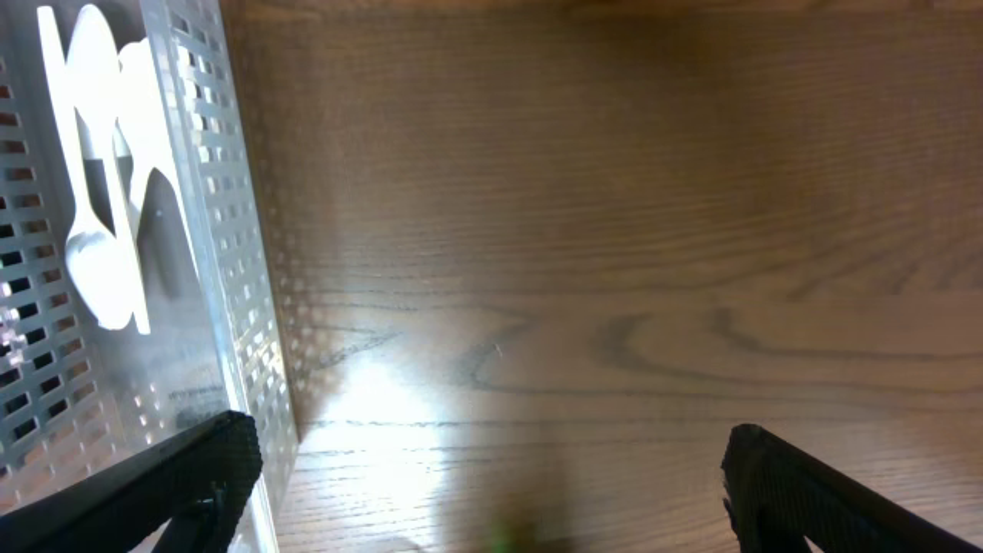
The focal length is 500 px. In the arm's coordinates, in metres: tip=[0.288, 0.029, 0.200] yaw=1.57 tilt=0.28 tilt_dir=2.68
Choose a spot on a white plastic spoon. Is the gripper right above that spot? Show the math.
White plastic spoon: pixel (94, 252)
Going straight down, the gripper lands at: (443, 270)
Error right in the image ~ -0.189 m
Error up in the image ~ 0.015 m
Image right, in the arm's axes = (cos(yaw), sin(yaw)) = (cos(1.57), sin(1.57)) = (0.001, 1.000)
Image up, in the arm's axes = (-sin(yaw), cos(yaw)) = (-1.000, 0.001)
Move = error right * image right + error up * image up = -0.189 * (0.001, 1.000) + 0.015 * (-1.000, 0.001) = (-0.015, -0.189) m
Goal = tip + move = (0.288, 0.029) + (-0.015, -0.189) = (0.273, -0.160) m
Length of the move = sqrt((-0.015)**2 + (-0.189)**2) = 0.190 m
Lined up (within 0.02 m)? 0.190 >= 0.02, so no
